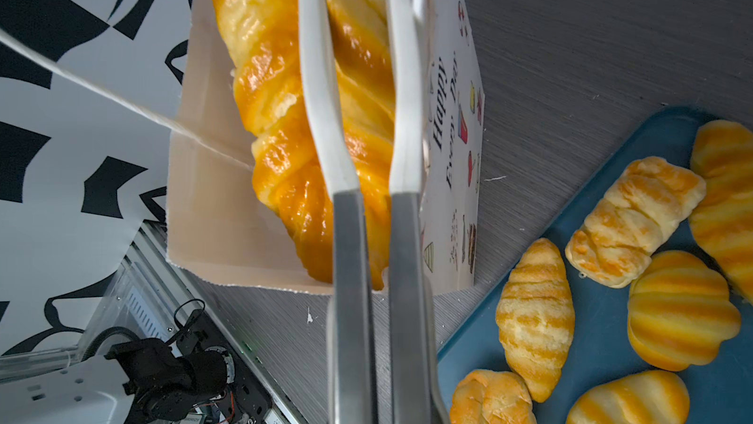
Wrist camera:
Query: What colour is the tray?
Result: Dark blue
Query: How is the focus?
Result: The image is mostly clear, with the pastries and the gripper easy to make out.
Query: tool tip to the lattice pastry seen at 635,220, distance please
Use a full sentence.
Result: The gap between the jaw tips and the lattice pastry seen at 635,220 is about 27.8 cm.
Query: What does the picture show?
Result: A gripper with white tips is at an open cardboard box with a glossy golden pastry, next to a tray of assorted pastries on a grey surface.
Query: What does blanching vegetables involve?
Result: Brief boiling, then cooling in ice water
